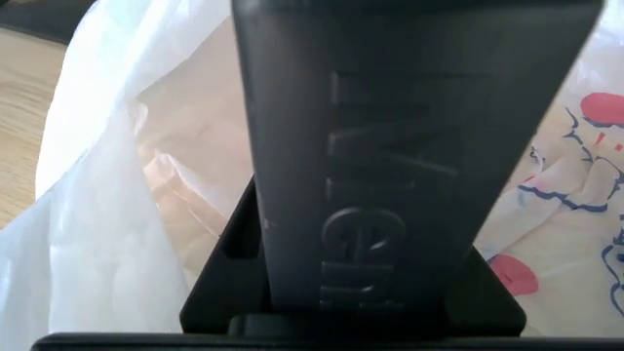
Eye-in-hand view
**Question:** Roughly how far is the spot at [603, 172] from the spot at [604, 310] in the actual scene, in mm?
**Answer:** 79 millimetres.

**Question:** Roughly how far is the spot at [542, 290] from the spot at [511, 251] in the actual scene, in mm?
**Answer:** 22 millimetres.

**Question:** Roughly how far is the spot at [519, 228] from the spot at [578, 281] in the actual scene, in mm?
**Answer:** 35 millimetres.

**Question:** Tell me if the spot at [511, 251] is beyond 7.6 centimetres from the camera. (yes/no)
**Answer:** Yes.

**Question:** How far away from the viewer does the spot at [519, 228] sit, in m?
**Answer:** 0.174 metres.

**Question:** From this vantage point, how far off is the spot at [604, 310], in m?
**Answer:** 0.153 metres.

